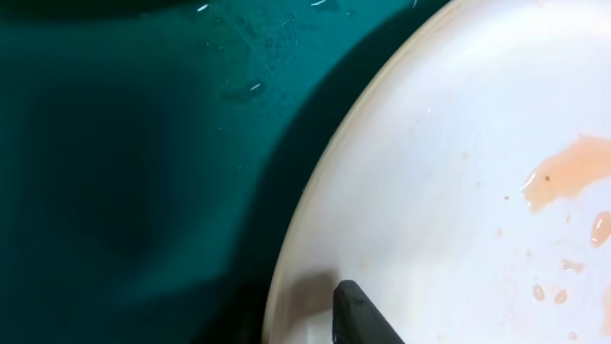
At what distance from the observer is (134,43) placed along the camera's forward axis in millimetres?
80

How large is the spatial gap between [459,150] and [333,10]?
0.048 m

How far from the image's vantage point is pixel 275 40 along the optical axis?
0.089 meters

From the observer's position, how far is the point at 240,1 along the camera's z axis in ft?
0.279

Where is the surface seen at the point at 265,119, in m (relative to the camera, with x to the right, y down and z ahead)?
(-0.009, -0.012, 0.091)

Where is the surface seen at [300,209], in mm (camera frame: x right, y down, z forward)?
(-1, 9, 95)

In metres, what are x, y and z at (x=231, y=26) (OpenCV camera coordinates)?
(-0.016, -0.031, 0.085)

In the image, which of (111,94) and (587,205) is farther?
(587,205)

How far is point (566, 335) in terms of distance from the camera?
0.131 m

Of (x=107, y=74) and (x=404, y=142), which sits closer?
(x=107, y=74)

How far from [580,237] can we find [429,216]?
0.182 feet

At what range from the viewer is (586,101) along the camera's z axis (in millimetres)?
116

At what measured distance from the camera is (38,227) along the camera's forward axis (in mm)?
82

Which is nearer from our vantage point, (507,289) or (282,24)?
(282,24)

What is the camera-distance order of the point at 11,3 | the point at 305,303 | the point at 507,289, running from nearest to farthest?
the point at 11,3
the point at 305,303
the point at 507,289

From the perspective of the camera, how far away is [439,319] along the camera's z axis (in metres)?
0.113

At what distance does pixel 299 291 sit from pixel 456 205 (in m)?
0.047

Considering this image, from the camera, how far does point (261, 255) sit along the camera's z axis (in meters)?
0.097

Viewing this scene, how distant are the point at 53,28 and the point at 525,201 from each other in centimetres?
12.2

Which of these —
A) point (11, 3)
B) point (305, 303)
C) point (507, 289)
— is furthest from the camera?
point (507, 289)

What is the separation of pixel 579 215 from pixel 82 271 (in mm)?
135

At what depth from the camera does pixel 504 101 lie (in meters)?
0.107
